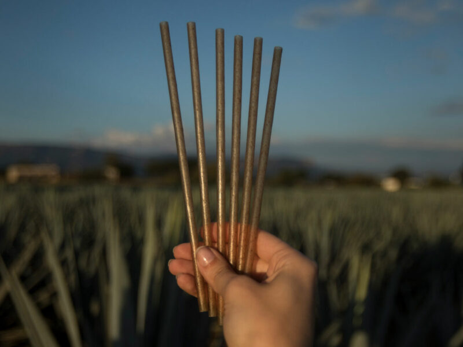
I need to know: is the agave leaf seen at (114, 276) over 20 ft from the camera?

No

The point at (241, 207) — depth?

~7.2 ft

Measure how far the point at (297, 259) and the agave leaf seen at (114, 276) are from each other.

~4.1 ft

